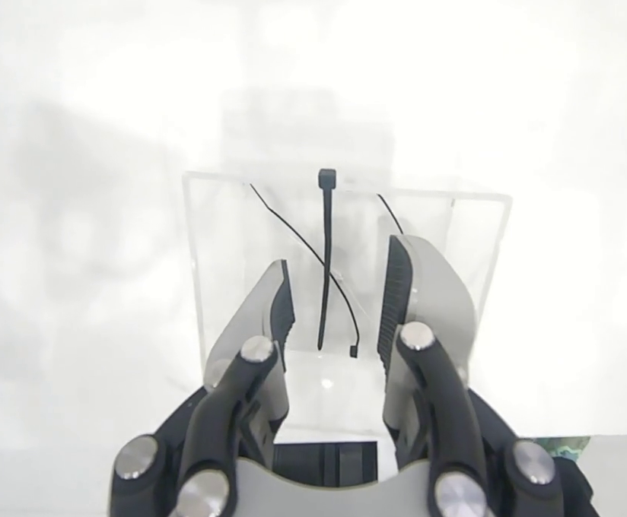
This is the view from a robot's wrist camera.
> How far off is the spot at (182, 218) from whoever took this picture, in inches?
Roughly 6.1 inches from the viewpoint.
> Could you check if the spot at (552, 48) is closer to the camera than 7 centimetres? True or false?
false
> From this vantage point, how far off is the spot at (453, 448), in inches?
Roughly 2.5 inches from the viewpoint.
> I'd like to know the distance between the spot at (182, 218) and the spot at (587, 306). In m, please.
Looks like 0.187 metres.
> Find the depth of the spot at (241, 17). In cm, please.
12.2 centimetres or so.
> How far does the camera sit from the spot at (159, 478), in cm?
It's about 6.9 centimetres away.
